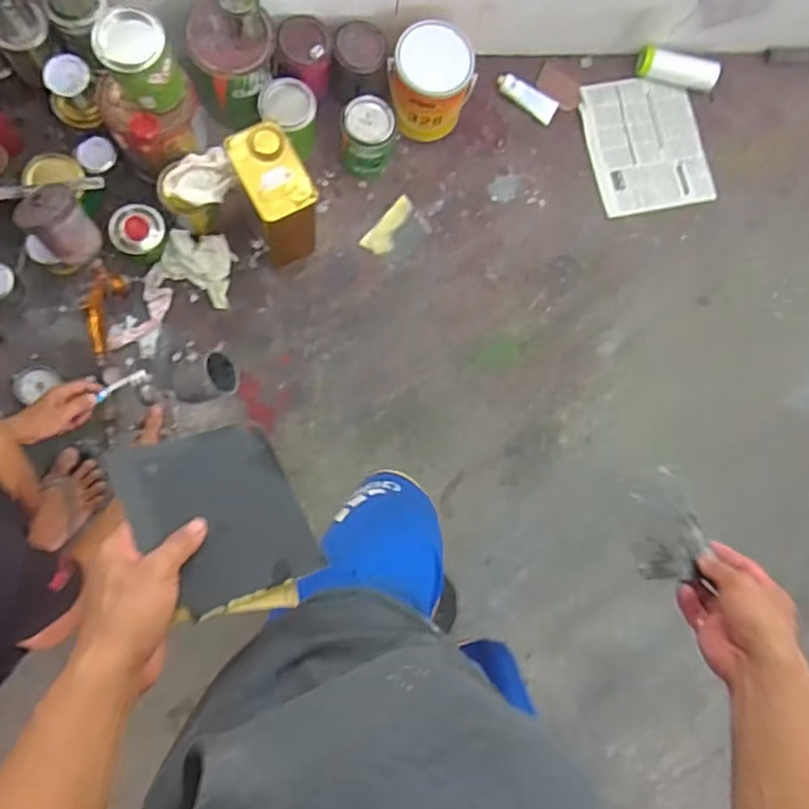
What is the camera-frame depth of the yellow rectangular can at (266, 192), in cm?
122.1
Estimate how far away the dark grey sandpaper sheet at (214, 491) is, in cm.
52.6
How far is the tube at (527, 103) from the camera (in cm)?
143.8
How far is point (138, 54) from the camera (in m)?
1.02
